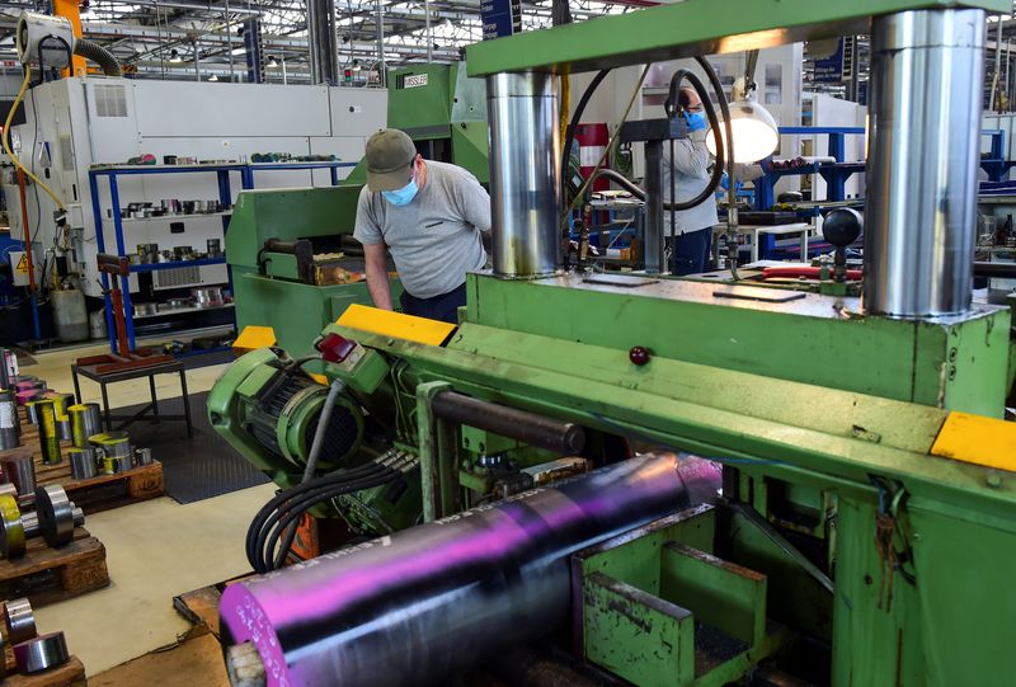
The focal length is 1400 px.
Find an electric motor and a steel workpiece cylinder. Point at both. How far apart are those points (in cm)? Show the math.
Electric motor: pixel (300, 419), depth ≈ 384.0 cm
Steel workpiece cylinder: pixel (448, 580), depth ≈ 291.5 cm
Difference across the image ≈ 53.1 cm
Depth difference = 384.0 - 291.5 = 92.5 cm
Total distance = √(difference across the image² + depth difference²) = √(53.1² + 92.5²) = 106.7 cm
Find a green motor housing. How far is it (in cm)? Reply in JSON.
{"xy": [281, 417], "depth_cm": 390.2}
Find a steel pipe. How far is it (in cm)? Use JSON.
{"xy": [922, 161], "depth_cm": 274.6}
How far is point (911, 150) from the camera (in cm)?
274.7
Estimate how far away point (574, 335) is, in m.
3.349
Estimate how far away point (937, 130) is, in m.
2.727
